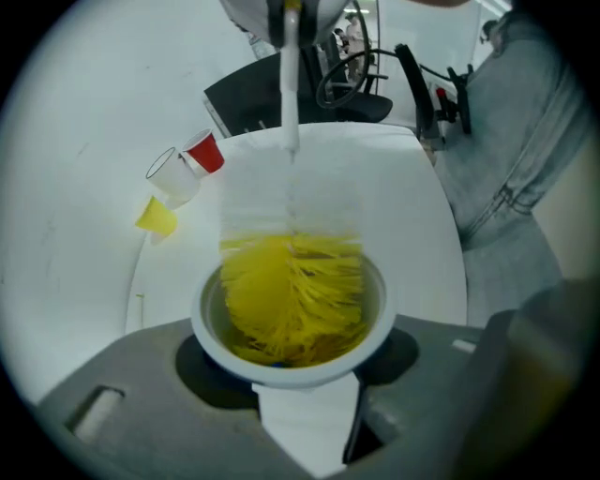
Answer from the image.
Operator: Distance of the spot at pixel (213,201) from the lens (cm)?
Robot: 23.0
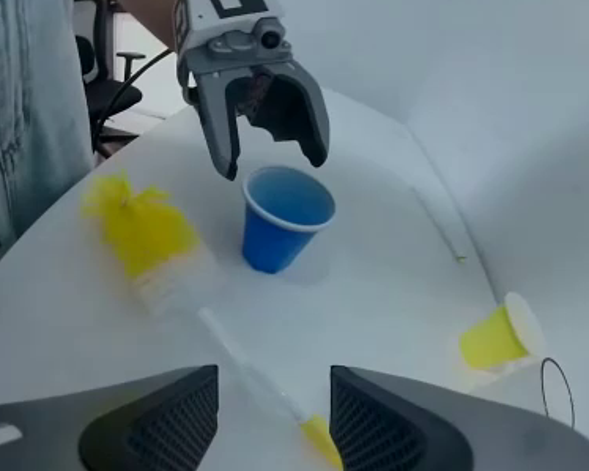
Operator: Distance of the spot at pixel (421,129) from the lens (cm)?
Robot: 79.1
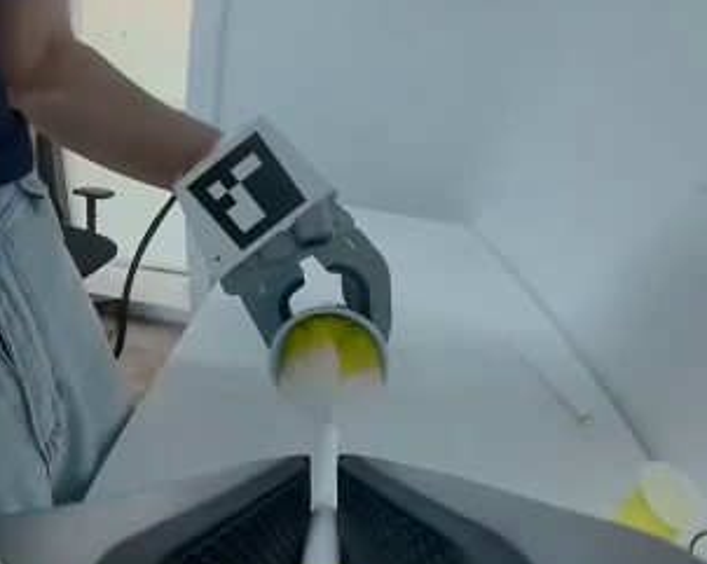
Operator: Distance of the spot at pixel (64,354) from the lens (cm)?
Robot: 18.8
